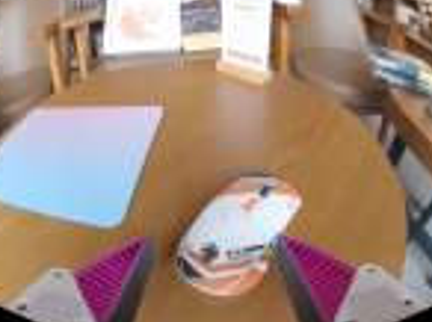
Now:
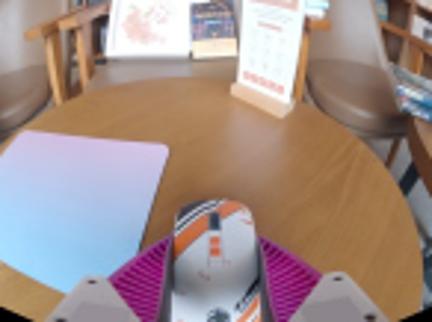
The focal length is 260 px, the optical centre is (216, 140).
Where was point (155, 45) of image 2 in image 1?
[148, 42]
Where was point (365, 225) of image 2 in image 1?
[338, 160]
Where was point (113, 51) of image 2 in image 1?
[110, 49]
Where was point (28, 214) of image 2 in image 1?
[40, 166]
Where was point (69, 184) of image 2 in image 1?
[78, 141]
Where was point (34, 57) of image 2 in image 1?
[35, 59]
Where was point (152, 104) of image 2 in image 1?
[148, 81]
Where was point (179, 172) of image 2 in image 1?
[172, 125]
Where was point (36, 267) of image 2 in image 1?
[46, 205]
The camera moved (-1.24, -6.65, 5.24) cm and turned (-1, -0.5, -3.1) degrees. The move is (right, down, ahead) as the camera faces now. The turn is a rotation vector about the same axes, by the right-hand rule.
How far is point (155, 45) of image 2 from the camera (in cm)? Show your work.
In image 1: (148, 42)
Lens distortion: too large to triangulate
Depth by eye ≈ 81.9 cm
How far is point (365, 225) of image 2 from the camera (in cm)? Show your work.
In image 1: (338, 160)
Lens distortion: too large to triangulate
Depth by eye ≈ 23.7 cm
